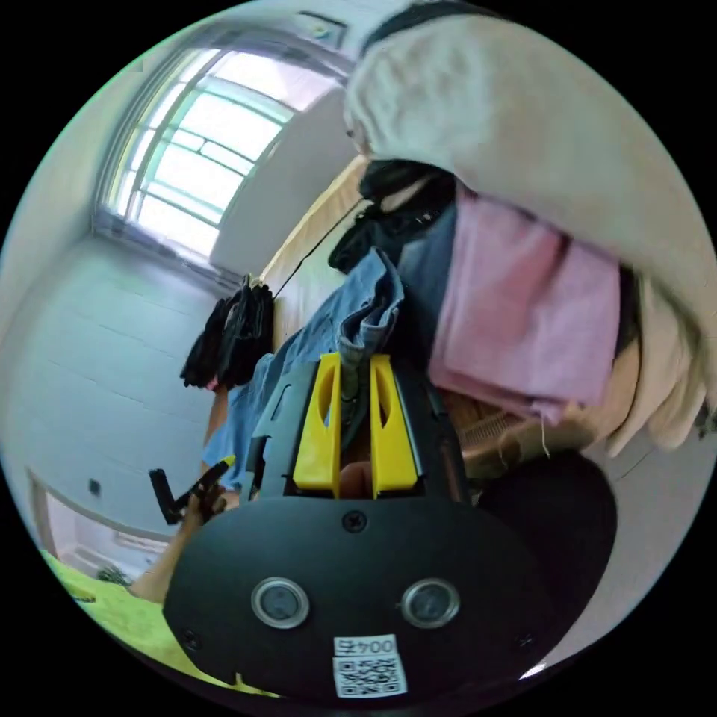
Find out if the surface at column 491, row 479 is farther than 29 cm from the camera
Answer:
nope
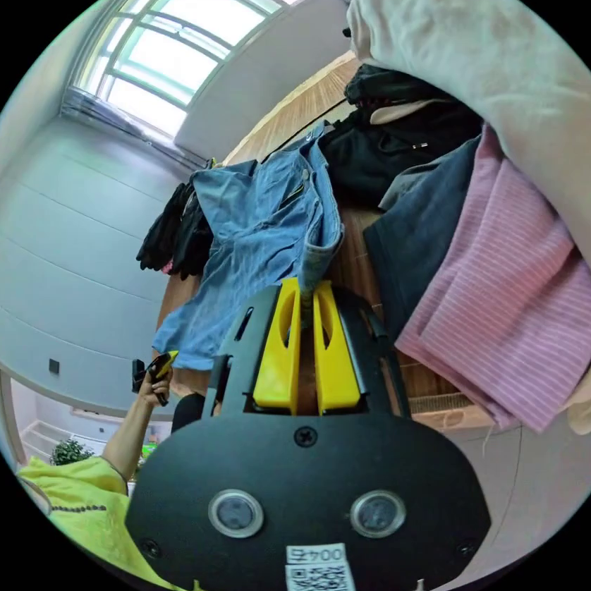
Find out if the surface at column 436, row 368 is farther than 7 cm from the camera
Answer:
yep
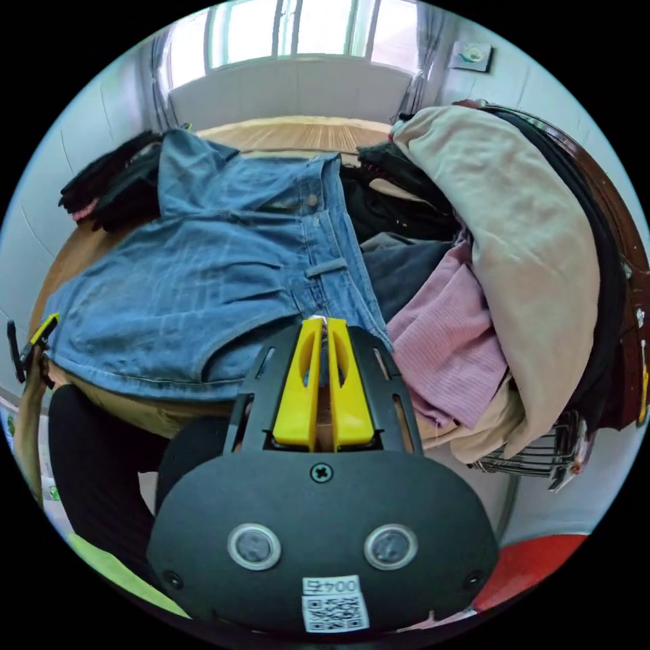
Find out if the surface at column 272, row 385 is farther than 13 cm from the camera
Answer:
nope
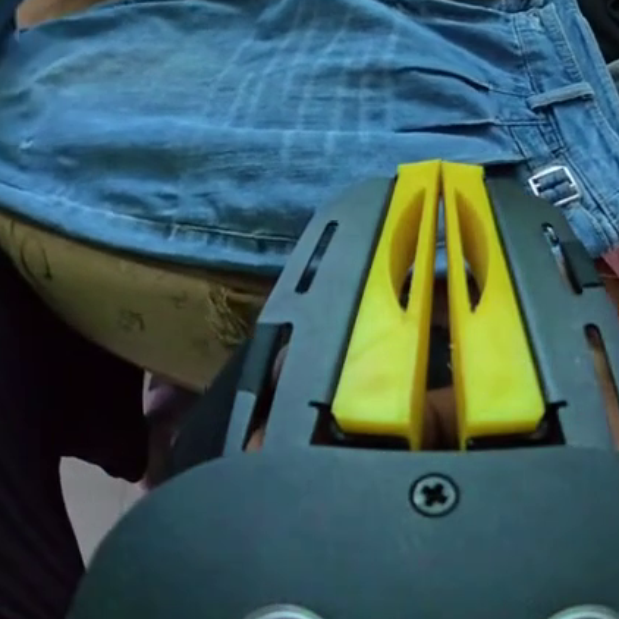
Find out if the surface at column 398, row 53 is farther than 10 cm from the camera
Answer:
yep
